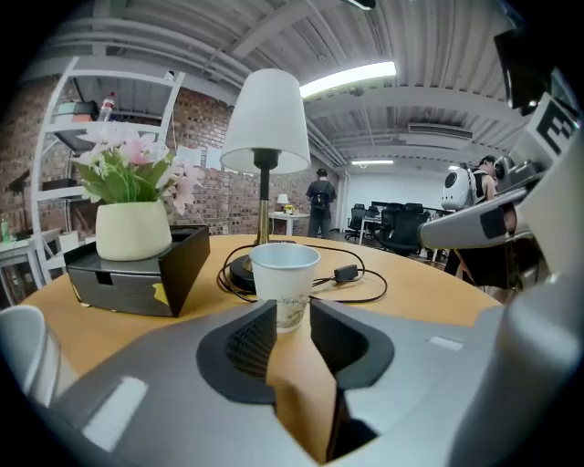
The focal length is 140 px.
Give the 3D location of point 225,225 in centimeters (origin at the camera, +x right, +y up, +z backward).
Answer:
(-91.2, 10.9, -182.4)

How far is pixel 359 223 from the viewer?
13.701 feet

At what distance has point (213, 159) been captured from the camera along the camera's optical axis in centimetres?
149.3

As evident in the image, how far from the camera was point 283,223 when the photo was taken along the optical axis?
2863 mm

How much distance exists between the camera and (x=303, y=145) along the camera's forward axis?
0.613ft

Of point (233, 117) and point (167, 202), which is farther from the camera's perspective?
point (167, 202)

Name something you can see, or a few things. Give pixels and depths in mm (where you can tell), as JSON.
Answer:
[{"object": "black box", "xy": [137, 274]}, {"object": "white shade", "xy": [266, 118], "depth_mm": 154}]

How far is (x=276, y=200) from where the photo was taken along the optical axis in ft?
8.48

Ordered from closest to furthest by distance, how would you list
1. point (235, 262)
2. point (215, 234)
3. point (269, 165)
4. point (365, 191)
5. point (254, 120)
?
point (254, 120) → point (269, 165) → point (235, 262) → point (215, 234) → point (365, 191)

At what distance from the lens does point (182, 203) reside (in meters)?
0.21

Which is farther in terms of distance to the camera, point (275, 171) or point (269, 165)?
point (275, 171)

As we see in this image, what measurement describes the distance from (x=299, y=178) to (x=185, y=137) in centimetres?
239.9

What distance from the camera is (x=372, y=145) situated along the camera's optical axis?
2741 millimetres

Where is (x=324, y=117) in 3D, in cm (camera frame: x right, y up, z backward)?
(72.7, 253.3, -242.4)

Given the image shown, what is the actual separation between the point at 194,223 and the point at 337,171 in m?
4.85

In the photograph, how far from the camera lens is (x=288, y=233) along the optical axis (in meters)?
2.17

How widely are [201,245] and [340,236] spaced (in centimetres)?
467.9

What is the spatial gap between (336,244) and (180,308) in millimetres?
527
